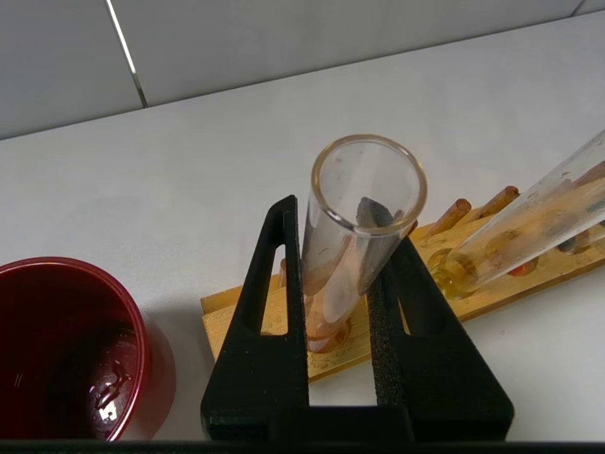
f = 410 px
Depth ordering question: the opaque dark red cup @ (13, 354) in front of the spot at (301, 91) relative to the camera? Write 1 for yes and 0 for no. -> 1
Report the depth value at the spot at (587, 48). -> ~0.373 m
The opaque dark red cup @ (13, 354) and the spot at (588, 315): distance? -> ~0.324 m
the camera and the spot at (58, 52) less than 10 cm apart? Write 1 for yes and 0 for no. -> 0
